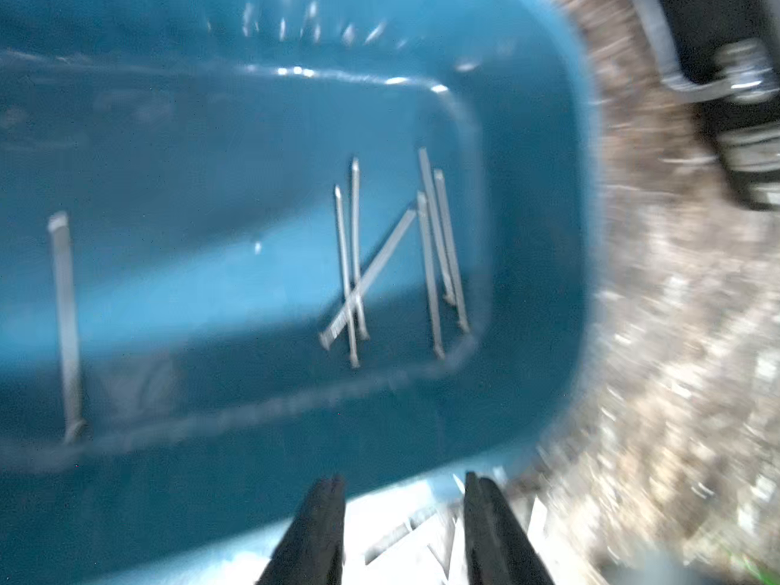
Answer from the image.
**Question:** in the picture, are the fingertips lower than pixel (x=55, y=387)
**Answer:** yes

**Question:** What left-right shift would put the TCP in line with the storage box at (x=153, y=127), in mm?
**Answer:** 97 to the left

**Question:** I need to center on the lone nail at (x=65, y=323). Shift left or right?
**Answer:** left

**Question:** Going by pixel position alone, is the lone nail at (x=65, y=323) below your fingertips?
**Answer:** no

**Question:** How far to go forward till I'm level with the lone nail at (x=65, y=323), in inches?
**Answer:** 2.4

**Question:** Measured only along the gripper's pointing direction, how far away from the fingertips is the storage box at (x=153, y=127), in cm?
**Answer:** 9.9

